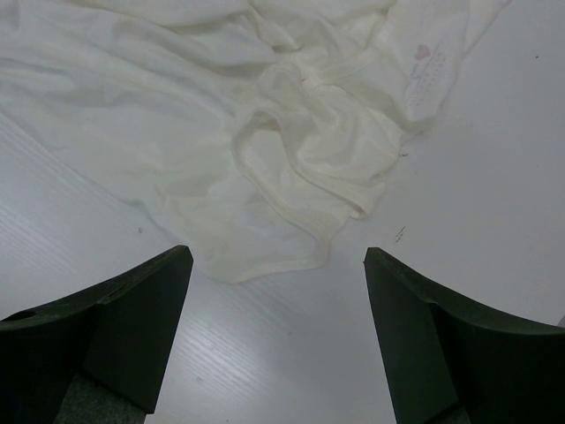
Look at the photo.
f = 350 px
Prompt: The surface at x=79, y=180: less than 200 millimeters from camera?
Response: no

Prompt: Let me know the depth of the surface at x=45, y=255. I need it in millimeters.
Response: The surface at x=45, y=255 sits about 260 millimeters away.

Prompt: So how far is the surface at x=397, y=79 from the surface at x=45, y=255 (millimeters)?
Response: My estimate is 314 millimeters.

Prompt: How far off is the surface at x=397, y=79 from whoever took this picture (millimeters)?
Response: It's 292 millimeters away.

